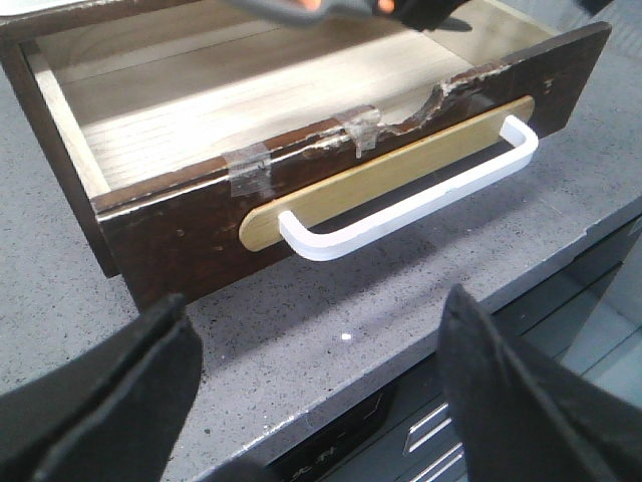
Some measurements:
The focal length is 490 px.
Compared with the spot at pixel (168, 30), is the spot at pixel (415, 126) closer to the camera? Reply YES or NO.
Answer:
YES
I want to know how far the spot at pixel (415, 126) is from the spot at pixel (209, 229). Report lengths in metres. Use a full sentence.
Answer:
The spot at pixel (415, 126) and the spot at pixel (209, 229) are 0.119 metres apart.
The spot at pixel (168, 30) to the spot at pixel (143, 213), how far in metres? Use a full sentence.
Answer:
The direct distance between the spot at pixel (168, 30) and the spot at pixel (143, 213) works out to 0.253 metres.
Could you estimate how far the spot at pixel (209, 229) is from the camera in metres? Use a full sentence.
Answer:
The distance between the lens and the spot at pixel (209, 229) is 0.226 metres.
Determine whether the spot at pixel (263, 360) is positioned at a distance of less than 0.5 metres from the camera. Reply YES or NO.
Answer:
YES
